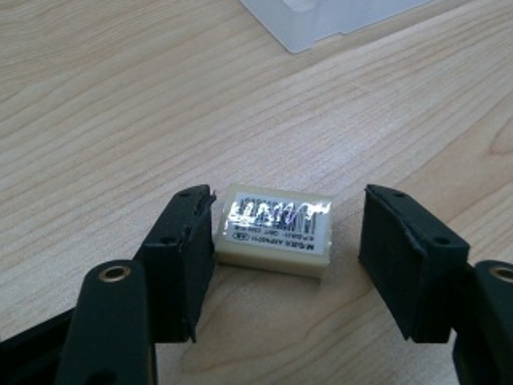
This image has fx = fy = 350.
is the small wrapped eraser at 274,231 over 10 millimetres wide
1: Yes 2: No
1
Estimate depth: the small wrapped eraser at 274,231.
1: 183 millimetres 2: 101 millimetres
2
